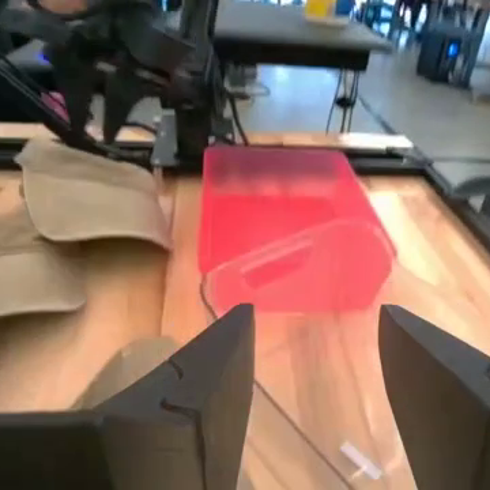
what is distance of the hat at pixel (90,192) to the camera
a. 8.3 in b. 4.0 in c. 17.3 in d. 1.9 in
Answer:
c. 17.3 in
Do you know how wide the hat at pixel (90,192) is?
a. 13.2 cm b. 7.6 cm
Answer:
a. 13.2 cm
